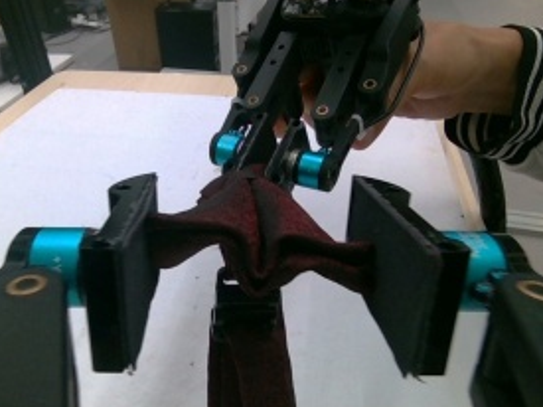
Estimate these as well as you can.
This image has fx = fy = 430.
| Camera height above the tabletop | 244 millimeters. |
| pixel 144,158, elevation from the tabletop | 0 millimeters. |
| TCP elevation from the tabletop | 170 millimeters. |
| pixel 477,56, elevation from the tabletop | 152 millimeters. |
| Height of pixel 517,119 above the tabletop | 116 millimeters. |
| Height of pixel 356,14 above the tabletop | 189 millimeters. |
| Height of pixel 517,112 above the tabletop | 119 millimeters. |
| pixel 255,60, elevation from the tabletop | 169 millimeters. |
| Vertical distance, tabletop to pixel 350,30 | 181 millimeters. |
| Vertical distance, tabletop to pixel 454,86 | 138 millimeters. |
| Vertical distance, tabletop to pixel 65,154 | 0 millimeters. |
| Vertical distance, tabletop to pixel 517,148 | 92 millimeters. |
